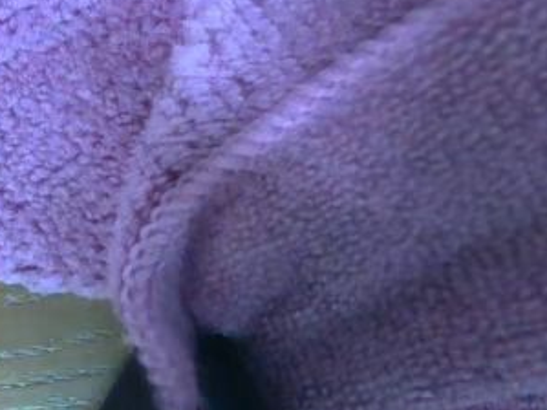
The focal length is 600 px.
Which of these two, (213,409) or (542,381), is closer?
(213,409)

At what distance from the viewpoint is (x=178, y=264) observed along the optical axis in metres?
0.096

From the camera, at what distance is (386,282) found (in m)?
0.098

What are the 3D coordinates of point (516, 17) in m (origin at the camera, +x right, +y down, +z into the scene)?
(0.036, -0.028, 0.094)

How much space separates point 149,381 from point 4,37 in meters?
0.060

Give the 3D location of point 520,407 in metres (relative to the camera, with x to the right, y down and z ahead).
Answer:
(0.036, 0.030, 0.097)

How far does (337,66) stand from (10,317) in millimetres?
71

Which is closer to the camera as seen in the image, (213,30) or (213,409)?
(213,409)

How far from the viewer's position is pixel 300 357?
3.87 inches

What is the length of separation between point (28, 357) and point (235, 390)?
45mm

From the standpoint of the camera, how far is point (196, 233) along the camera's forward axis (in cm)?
9.6

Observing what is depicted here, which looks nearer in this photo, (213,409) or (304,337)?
(213,409)

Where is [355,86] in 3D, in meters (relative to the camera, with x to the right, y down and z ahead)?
(0.012, -0.018, 0.094)

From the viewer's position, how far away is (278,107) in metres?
0.095

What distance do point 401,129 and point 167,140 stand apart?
0.036 m

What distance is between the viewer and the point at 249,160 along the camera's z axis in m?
0.095

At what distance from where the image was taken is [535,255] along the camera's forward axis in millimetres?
97

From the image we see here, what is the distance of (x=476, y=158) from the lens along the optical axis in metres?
0.095

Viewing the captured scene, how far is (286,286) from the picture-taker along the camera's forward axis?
9.9 cm

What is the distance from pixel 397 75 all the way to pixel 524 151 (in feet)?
0.070
